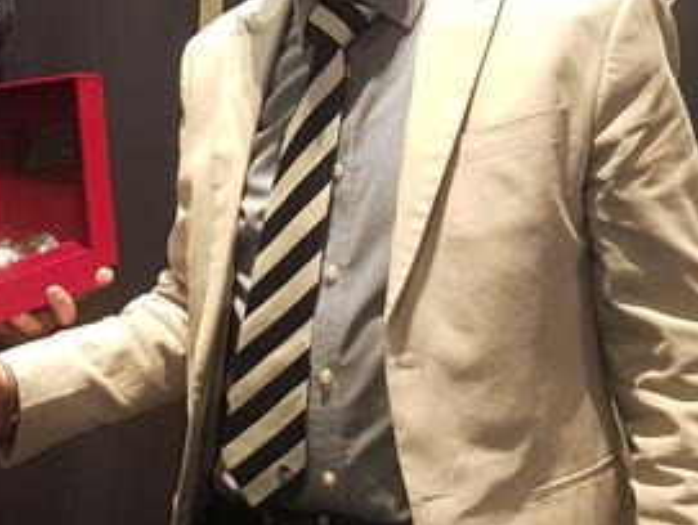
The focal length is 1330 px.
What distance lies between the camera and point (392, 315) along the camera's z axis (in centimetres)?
166

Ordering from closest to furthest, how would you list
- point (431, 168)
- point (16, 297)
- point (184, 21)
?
1. point (431, 168)
2. point (16, 297)
3. point (184, 21)

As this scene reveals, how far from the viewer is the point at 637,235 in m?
1.68

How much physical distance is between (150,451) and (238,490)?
1.02 meters

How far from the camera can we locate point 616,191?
167cm

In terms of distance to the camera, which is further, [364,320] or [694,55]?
[694,55]

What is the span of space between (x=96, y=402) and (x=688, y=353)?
879 millimetres

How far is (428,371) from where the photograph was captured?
1658 millimetres

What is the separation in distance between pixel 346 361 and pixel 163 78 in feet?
3.70

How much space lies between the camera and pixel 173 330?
6.87ft

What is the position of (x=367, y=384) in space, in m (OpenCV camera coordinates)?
(0.02, 0.15, 1.70)

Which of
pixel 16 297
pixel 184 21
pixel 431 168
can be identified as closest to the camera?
pixel 431 168

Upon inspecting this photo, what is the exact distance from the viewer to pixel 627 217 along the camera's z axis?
65.9 inches

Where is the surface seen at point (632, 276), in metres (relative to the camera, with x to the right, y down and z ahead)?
(0.34, 0.02, 1.69)

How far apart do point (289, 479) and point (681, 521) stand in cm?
48

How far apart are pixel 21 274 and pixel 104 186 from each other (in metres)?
0.24

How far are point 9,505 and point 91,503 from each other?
174mm

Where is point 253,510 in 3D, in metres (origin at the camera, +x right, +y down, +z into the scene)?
(-0.13, 0.33, 1.80)

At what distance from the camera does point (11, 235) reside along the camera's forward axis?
7.12 feet

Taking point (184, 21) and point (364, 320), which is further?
point (184, 21)

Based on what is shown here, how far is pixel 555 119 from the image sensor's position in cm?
167

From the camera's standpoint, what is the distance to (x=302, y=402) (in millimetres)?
1735
